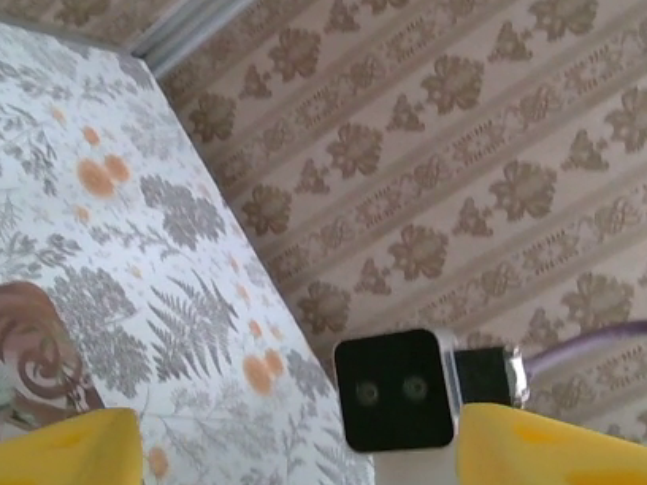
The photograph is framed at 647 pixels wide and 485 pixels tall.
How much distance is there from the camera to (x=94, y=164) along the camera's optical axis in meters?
0.552

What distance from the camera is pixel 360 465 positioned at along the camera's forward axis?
678mm

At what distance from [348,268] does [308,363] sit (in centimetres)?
12.5

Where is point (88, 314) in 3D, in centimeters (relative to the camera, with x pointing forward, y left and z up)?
(44.8, 17.3, -5.3)

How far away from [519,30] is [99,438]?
0.679 metres

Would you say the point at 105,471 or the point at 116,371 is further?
the point at 116,371

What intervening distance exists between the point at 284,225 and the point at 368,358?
55.5cm

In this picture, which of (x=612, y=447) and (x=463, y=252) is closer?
(x=612, y=447)

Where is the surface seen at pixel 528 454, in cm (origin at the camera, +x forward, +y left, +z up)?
(7.6, -2.4, -2.5)

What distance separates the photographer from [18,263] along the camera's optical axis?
0.416 meters

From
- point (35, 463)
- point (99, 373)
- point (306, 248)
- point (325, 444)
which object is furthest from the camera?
point (306, 248)

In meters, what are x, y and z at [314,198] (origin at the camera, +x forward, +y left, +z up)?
(0.757, 0.011, 0.054)

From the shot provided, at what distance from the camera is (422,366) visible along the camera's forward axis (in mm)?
220

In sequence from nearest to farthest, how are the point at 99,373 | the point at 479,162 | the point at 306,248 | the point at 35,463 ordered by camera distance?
the point at 35,463 → the point at 99,373 → the point at 479,162 → the point at 306,248

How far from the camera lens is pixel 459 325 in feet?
2.355

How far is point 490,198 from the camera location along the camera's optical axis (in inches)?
27.22

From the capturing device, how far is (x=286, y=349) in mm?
676

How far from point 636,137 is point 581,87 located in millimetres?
74

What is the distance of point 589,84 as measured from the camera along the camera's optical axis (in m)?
0.647

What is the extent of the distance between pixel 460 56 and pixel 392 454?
553 mm

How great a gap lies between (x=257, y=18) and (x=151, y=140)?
219 millimetres

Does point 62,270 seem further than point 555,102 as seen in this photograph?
No

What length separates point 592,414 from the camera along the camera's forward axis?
68.3 centimetres
